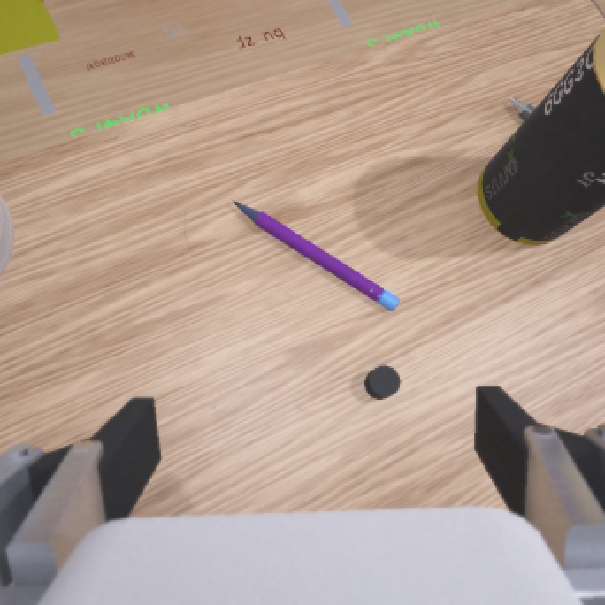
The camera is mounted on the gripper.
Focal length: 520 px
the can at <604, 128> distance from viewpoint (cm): 23.1
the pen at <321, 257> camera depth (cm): 29.7
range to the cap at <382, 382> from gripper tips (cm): 12.7
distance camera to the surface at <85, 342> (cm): 27.0
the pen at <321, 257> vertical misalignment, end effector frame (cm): up 2.7
